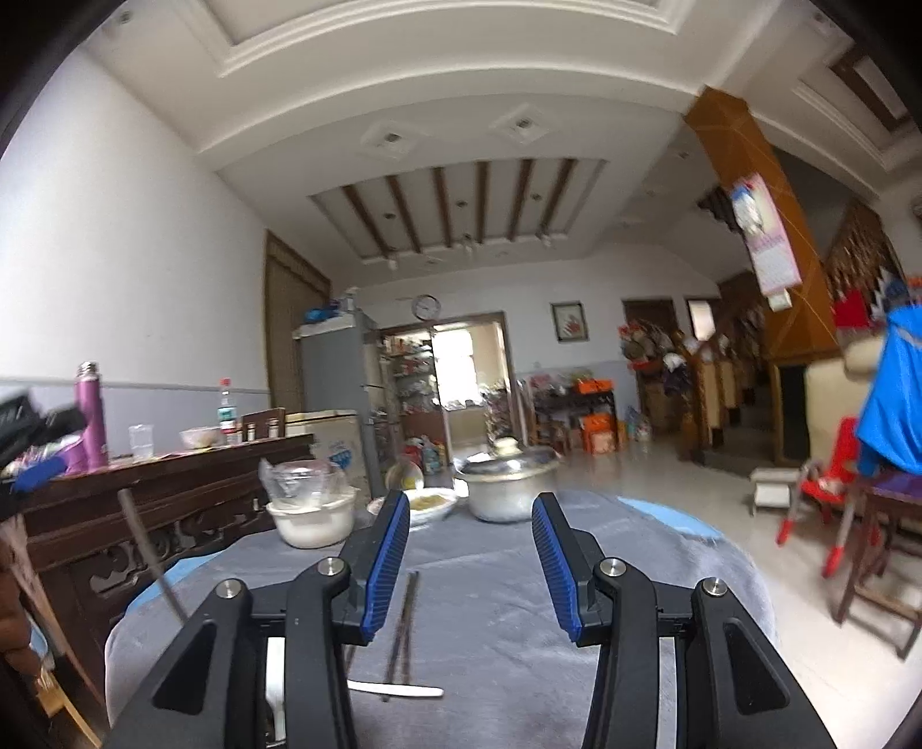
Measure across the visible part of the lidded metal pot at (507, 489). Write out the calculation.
Actual size ~ 20.1 cm
Opposite edges: (467, 504), (558, 455)
Size in the image = sqrt((558 - 467)**2 + (504 - 455)**2) = 103 px
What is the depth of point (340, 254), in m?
3.723
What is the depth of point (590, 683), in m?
0.204
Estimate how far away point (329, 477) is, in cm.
61.2
